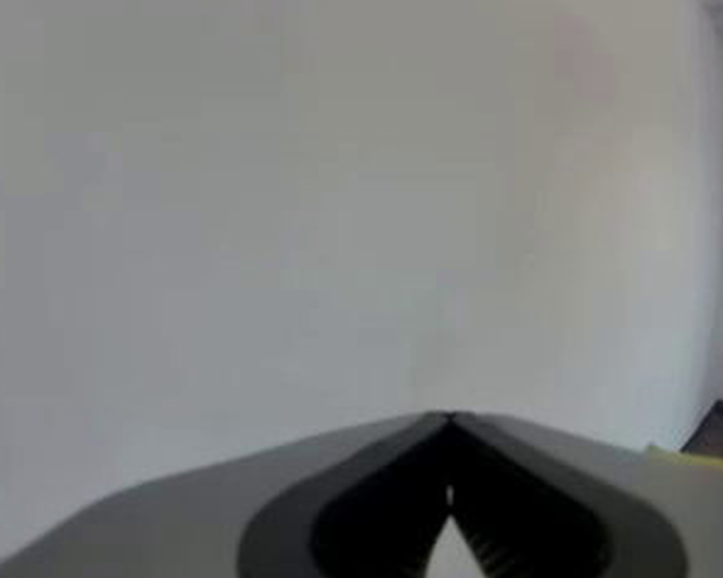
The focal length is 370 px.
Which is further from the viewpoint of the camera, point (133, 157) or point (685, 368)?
point (685, 368)

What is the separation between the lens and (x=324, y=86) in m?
0.370

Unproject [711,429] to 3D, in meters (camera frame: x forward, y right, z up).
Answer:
(1.260, 1.637, -0.755)

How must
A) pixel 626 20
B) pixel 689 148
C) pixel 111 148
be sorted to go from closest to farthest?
1. pixel 111 148
2. pixel 626 20
3. pixel 689 148

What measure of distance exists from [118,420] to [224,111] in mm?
316

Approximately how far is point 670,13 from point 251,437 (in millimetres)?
1460

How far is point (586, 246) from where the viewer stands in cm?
61.4

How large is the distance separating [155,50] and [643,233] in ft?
3.208

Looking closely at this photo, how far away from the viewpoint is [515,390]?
1.896ft

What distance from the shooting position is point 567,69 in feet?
1.703

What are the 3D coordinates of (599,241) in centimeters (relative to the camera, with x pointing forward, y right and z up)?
(63.2, 46.9, 8.9)

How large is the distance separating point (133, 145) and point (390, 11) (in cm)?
32.6

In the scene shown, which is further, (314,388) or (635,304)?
(635,304)

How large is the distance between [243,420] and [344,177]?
284mm

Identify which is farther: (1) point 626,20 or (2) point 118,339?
(1) point 626,20

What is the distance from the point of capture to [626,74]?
60.4 cm

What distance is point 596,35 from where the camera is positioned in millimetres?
545

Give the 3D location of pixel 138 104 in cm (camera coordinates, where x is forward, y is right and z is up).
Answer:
(30.1, -21.1, 16.1)

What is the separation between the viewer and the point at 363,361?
442 millimetres

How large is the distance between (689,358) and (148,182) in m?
1.622

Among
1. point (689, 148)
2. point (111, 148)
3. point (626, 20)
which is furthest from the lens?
point (689, 148)

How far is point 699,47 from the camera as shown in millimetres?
808

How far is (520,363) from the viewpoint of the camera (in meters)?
0.573
